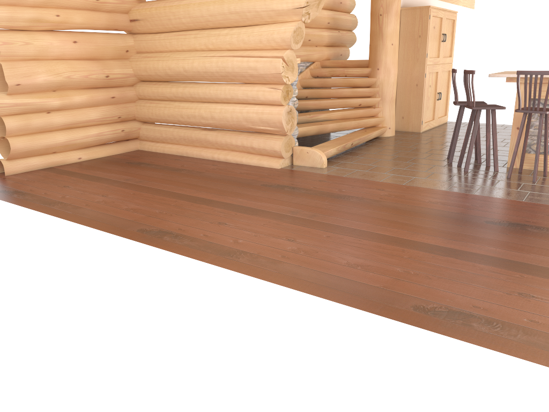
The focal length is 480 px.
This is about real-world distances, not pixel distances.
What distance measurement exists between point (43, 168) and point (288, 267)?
16.9 feet

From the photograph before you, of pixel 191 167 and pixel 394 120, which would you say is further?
pixel 394 120

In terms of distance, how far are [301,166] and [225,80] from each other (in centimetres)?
171

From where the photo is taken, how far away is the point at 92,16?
743 cm

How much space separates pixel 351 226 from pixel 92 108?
205 inches

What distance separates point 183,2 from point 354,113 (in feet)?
11.6

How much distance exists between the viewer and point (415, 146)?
830cm

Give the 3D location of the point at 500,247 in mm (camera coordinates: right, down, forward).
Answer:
(1857, 341, 3908)

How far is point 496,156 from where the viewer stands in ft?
20.9

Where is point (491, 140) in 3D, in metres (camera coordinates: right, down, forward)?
(3.96, -1.19, 8.65)

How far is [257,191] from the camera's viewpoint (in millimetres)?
5705

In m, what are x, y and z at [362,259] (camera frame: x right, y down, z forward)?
(0.69, 0.42, 3.73)

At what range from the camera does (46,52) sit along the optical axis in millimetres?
6937

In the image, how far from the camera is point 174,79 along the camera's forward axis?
767 centimetres

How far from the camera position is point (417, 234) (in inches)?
167

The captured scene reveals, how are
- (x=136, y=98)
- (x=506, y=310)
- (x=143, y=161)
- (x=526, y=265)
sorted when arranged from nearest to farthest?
(x=506, y=310) → (x=526, y=265) → (x=143, y=161) → (x=136, y=98)

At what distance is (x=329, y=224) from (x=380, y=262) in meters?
0.93

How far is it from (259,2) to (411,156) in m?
3.25

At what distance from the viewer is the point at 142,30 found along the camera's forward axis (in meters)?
8.01

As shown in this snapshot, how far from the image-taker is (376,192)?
18.2 ft

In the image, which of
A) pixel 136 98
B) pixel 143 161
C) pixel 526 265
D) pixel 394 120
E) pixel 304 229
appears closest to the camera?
pixel 526 265

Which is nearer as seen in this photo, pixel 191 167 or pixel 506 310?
pixel 506 310

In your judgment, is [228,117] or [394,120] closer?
[228,117]
